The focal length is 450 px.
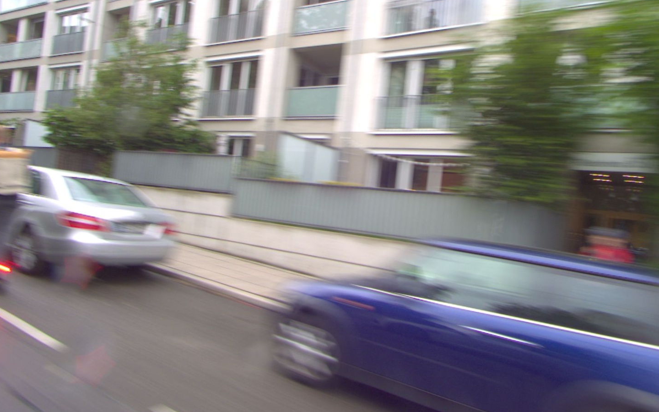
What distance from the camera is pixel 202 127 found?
17.5 meters

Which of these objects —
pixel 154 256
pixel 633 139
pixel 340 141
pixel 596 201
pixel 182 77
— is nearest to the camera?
pixel 154 256

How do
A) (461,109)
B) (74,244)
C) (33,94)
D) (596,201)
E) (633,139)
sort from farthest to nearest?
(33,94)
(596,201)
(633,139)
(461,109)
(74,244)

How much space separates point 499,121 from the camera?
8.07 metres

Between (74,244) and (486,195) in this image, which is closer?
(74,244)

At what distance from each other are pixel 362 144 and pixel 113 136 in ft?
29.8

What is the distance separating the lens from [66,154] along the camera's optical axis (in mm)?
15267

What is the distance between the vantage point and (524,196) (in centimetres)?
681

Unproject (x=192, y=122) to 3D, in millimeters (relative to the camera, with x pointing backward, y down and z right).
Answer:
(-16000, -2805, -4763)

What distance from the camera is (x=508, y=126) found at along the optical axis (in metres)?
6.93

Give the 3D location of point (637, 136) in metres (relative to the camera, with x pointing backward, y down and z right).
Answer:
(-9.52, -1.45, 6.68)

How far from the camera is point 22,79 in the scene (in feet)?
85.0

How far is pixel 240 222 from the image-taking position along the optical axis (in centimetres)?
1021

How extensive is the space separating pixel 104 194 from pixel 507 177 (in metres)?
6.94

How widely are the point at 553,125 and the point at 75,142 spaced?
1455 cm

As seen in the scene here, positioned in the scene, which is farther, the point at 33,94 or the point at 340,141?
the point at 33,94

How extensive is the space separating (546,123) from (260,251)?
19.9 ft

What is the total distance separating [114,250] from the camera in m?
6.32

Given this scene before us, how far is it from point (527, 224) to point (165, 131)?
11.7 metres

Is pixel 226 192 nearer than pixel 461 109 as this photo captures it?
No

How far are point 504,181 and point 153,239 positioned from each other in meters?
5.45

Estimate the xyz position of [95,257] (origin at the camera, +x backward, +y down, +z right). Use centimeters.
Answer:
(-615, 65, -310)

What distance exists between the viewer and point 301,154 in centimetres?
1260
